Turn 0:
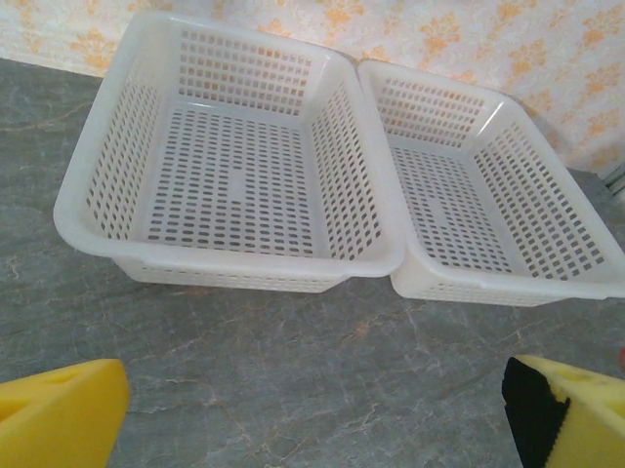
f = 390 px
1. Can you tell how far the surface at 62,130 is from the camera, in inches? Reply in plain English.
Roughly 17.0 inches from the viewpoint.
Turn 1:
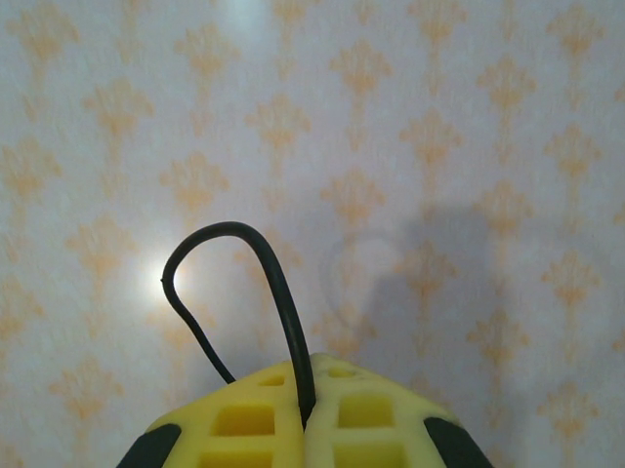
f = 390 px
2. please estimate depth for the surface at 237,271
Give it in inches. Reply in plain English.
Its depth is about 13.3 inches.
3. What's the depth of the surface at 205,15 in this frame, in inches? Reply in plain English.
13.9 inches from the camera.
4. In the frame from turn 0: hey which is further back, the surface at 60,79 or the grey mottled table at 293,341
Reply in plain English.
The surface at 60,79 lies farther out.
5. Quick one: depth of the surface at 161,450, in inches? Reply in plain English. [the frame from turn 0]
That's 10.9 inches.
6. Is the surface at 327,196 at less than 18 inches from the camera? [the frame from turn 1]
Yes
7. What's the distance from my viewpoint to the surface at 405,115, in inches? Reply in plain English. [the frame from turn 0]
Depth: 22.5 inches.
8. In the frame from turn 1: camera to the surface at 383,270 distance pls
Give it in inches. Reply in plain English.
That's 13.7 inches.
